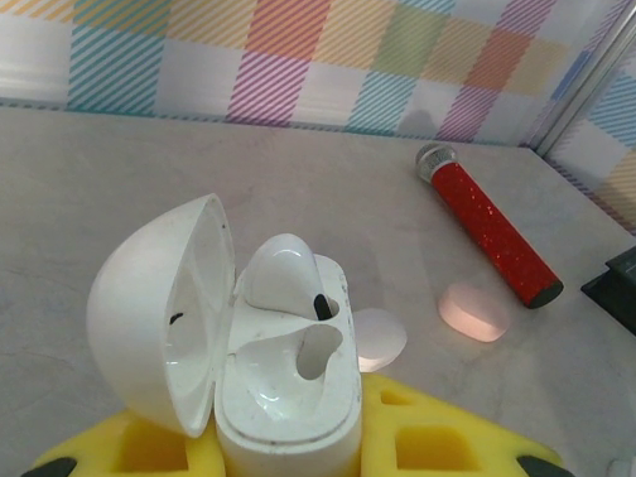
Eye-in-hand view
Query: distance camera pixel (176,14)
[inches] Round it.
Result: 19
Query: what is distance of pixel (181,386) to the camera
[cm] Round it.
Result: 6
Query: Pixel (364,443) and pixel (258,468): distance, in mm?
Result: 14
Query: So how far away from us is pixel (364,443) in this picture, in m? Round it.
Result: 0.07
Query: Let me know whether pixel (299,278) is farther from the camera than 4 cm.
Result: Yep.
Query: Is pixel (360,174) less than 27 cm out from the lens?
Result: Nope.
